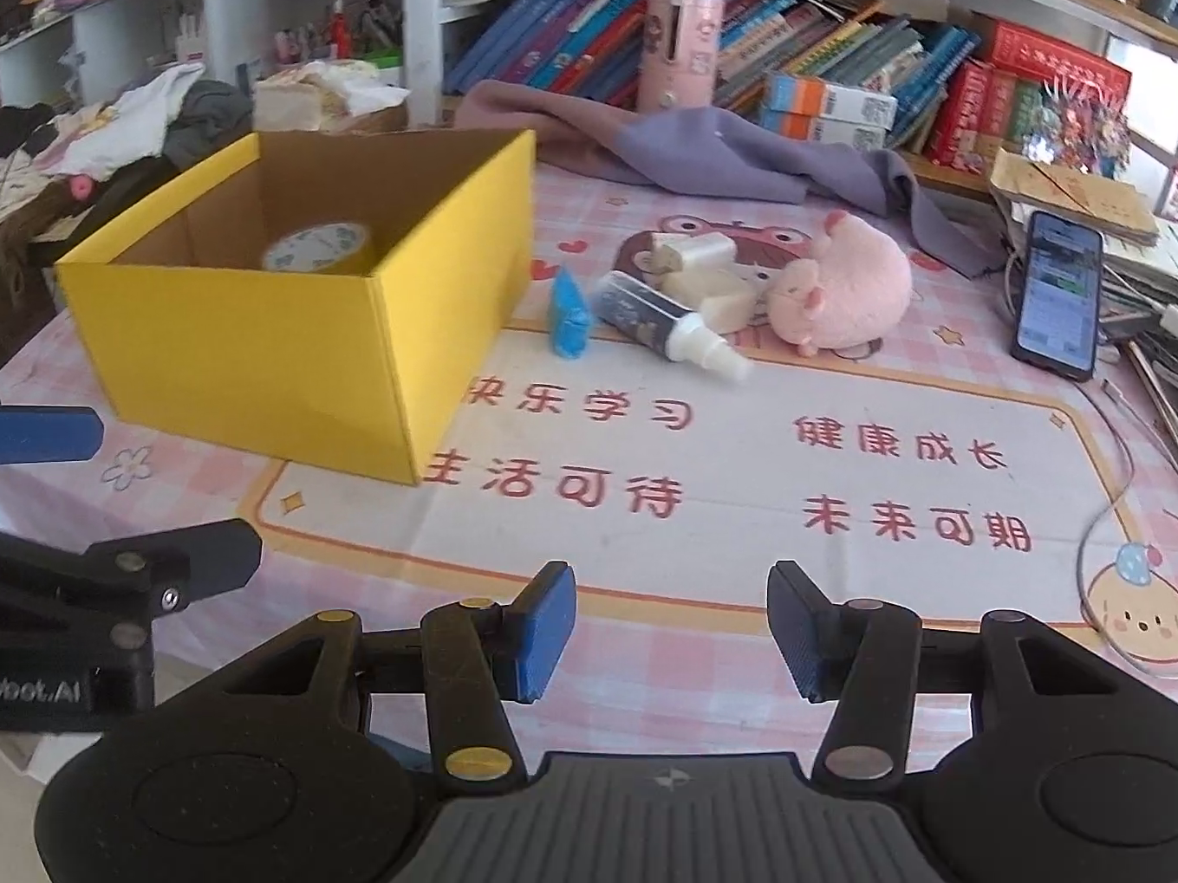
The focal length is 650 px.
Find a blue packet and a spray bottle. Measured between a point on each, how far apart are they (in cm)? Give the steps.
Blue packet: at (569, 311), depth: about 38.3 cm
Spray bottle: at (663, 327), depth: about 39.3 cm
Offset across the image: about 5.7 cm
Depth offset = 39.3 - 38.3 = 1.0 cm
Total distance = sqrt(offset across the image^2 + depth offset^2) = sqrt(5.7^2 + 1.0^2) = 5.8 cm
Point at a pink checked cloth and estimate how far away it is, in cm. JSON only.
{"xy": [948, 330], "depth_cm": 48.1}
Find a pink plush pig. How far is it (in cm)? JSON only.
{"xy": [849, 289], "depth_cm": 39.8}
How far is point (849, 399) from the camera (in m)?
0.399
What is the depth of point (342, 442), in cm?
29.4
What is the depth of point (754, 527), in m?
0.314
